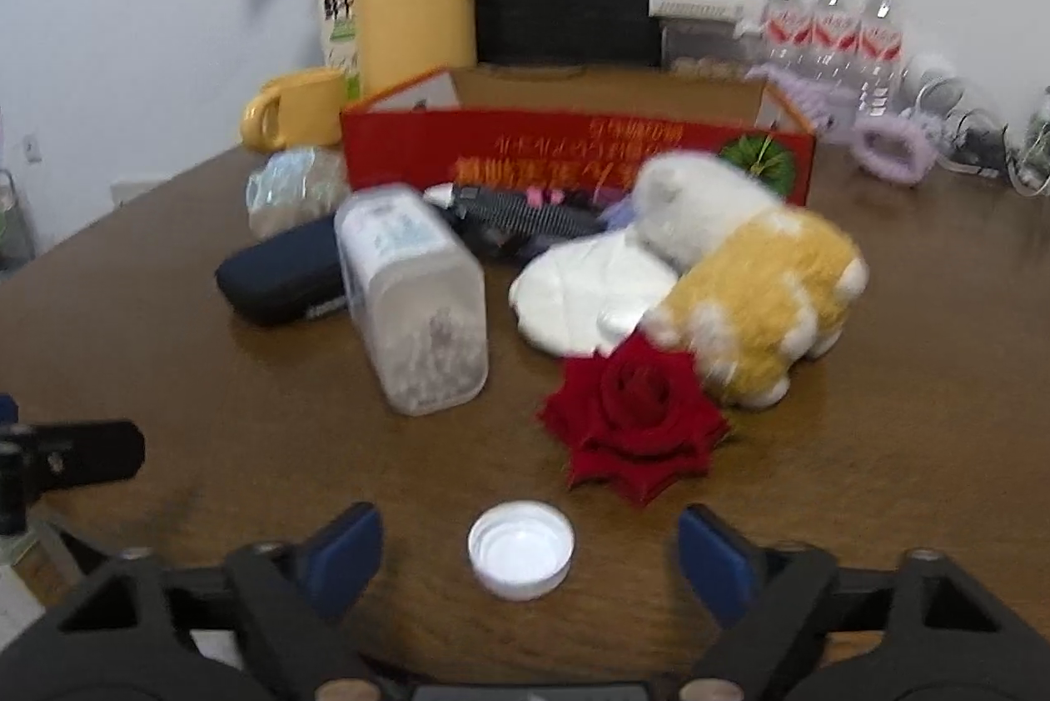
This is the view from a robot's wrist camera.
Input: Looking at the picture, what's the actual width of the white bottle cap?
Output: 3.1 cm
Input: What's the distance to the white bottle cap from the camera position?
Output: 17.3 cm
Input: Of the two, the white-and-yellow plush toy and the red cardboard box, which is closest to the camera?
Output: The white-and-yellow plush toy
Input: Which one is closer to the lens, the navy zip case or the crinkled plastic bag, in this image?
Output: The navy zip case
